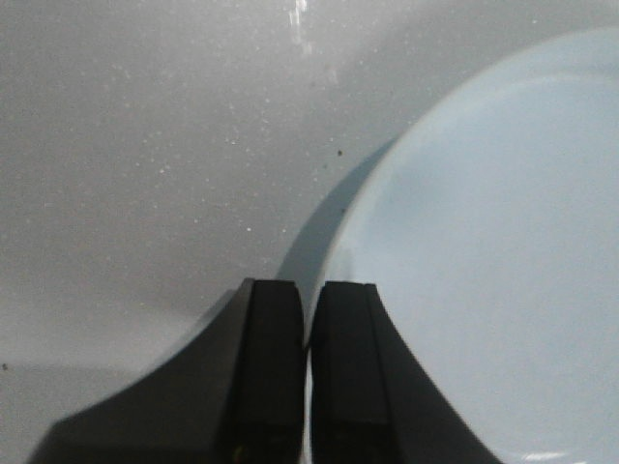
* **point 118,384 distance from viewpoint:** 0.118 m
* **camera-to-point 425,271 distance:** 0.138 m
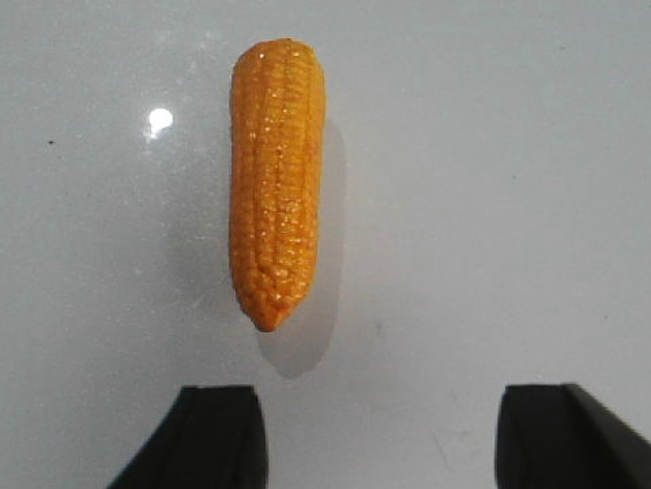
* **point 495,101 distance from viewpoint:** 0.355 m
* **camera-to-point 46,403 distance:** 0.299 m
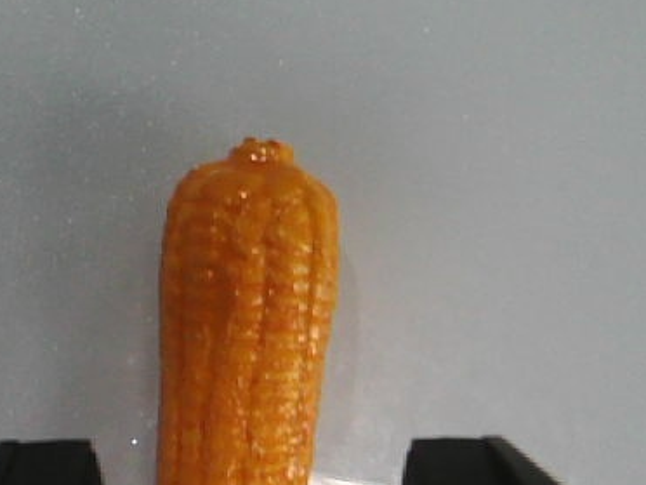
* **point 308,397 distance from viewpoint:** 0.199 m
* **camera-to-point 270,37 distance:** 0.238 m
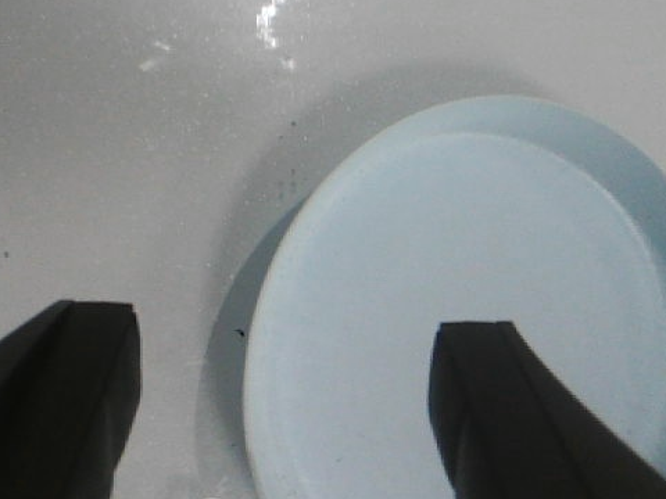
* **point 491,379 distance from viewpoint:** 0.099 m
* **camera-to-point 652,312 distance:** 0.275 m
